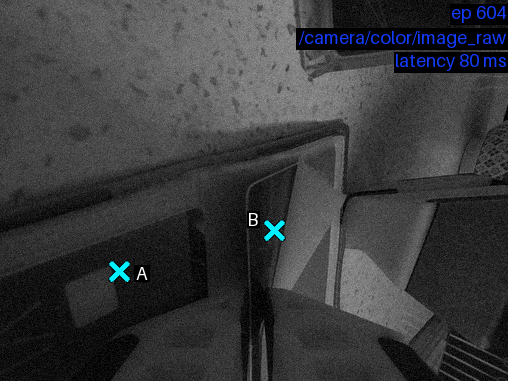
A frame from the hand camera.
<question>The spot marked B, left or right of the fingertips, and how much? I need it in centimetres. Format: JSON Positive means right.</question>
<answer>{"right_cm": 0.5}</answer>
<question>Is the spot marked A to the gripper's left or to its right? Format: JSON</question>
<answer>{"value": "left"}</answer>
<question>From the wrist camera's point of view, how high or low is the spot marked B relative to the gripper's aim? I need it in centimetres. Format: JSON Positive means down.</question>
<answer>{"down_cm": -1.4}</answer>
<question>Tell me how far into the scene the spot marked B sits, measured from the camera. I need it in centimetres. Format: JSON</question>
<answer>{"value_cm": 10.3}</answer>
